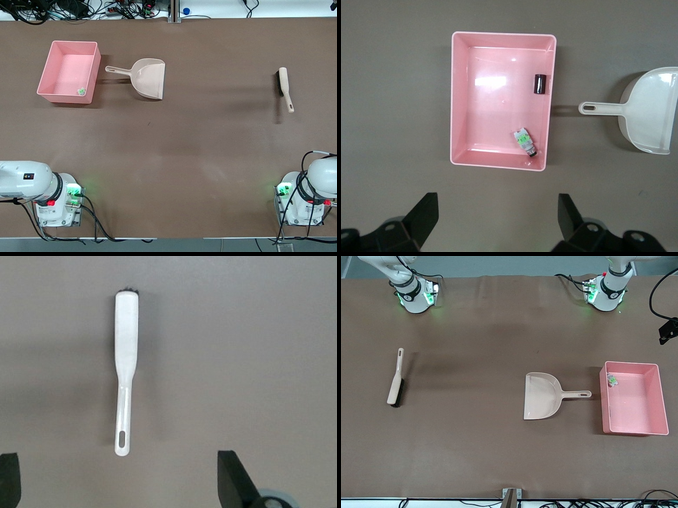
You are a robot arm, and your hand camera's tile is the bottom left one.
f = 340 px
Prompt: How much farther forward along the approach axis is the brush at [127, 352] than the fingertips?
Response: about 0.42 metres

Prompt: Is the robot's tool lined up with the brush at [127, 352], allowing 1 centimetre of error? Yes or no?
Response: no

